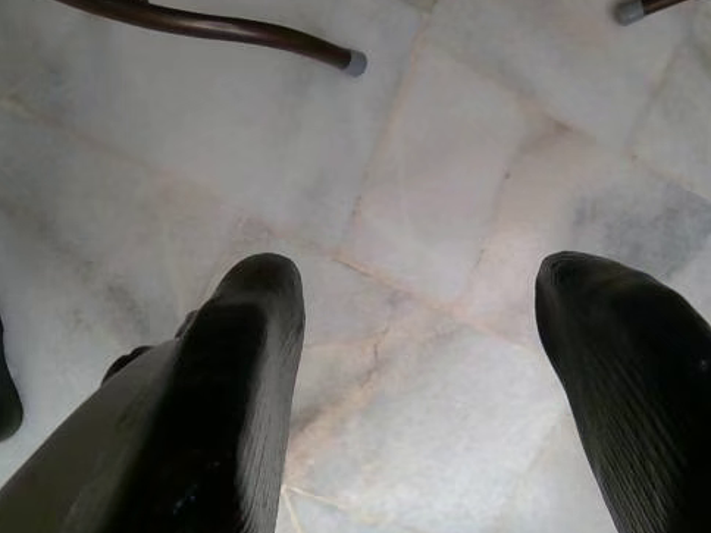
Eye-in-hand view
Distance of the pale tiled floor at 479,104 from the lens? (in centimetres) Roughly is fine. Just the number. 65
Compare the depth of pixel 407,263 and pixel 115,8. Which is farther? pixel 407,263
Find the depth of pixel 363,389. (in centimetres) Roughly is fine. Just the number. 65
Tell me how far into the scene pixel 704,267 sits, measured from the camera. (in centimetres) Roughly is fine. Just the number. 69
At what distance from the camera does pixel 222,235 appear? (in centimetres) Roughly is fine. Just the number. 63
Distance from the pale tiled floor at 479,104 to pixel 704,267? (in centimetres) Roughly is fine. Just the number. 33
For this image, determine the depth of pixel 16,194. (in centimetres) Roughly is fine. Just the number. 61
